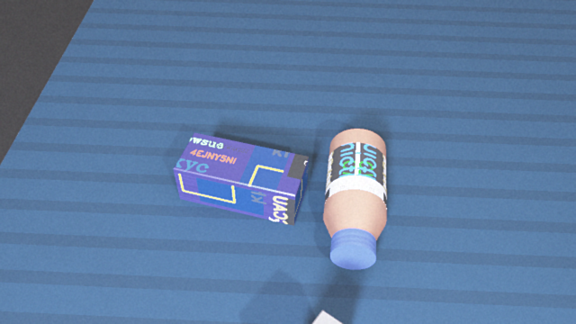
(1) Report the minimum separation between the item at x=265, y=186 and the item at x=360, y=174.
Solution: ~1.5 cm
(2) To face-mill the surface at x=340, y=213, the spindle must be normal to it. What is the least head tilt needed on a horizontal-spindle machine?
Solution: ~48°
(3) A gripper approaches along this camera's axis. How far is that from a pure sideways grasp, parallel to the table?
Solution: ~47°
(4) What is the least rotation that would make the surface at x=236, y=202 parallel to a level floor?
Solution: ~90°
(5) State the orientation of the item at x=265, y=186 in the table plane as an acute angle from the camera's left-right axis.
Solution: ~16°
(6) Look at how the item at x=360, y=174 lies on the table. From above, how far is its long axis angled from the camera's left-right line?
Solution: ~83°
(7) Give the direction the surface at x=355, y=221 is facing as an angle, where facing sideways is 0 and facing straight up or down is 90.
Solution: ~66°
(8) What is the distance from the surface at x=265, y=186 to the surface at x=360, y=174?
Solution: ~6.7 cm
